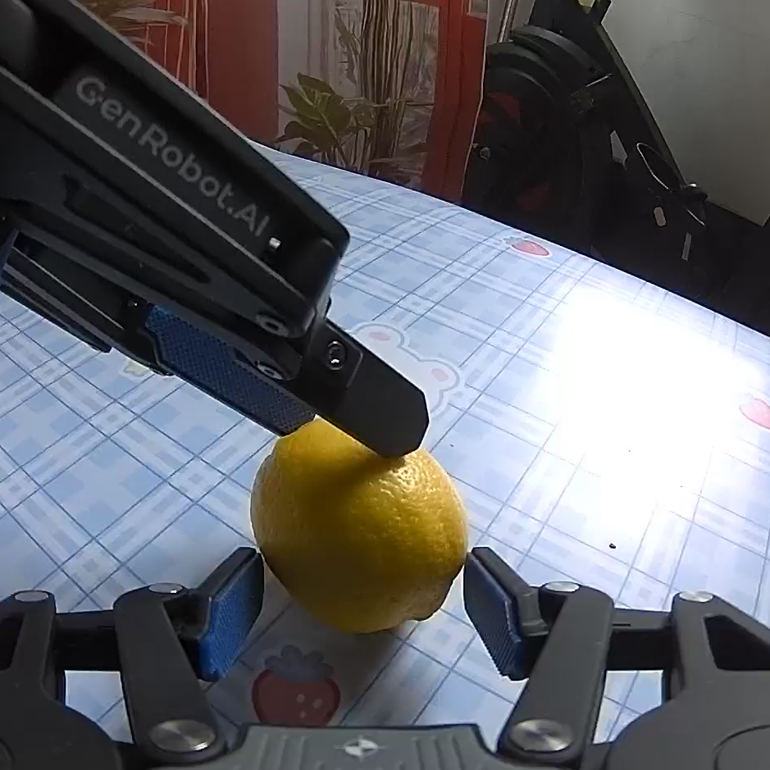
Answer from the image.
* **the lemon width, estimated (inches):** 2.0
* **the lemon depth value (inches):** 5.1
